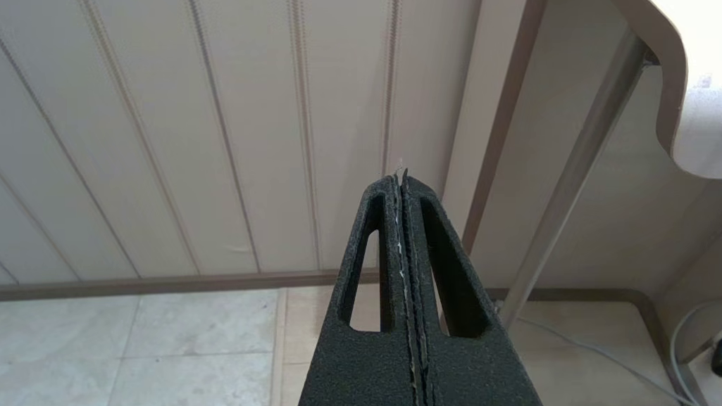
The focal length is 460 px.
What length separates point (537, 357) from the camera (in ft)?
2.934

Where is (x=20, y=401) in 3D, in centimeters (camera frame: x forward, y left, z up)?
(82.0, 61.9, -36.1)

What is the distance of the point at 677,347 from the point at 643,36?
865 mm

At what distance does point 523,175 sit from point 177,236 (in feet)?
2.025

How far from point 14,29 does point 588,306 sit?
3.559ft

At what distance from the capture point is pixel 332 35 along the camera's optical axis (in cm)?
59.3

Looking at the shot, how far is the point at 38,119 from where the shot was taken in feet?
2.151

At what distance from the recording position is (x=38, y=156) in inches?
27.72

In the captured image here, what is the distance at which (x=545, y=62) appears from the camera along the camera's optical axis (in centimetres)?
58.6

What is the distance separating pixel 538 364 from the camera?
889 millimetres

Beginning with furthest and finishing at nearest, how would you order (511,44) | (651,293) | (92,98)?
(651,293) → (92,98) → (511,44)

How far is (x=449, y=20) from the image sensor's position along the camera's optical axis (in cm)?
58.1

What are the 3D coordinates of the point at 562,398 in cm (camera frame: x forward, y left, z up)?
(84.0, -37.3, -36.3)

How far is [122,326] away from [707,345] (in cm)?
111.5

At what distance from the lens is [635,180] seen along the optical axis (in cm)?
73.9

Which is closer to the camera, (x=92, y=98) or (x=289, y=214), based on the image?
(x=92, y=98)

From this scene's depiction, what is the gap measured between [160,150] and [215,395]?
17.44 inches

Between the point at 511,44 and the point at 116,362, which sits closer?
the point at 511,44

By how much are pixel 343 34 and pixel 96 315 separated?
761 mm

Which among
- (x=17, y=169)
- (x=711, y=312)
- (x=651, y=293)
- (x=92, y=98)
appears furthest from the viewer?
(x=651, y=293)

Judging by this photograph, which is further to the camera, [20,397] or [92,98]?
[20,397]

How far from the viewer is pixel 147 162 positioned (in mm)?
724

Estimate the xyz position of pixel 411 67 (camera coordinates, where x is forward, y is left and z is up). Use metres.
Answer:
(0.628, -0.069, 0.183)
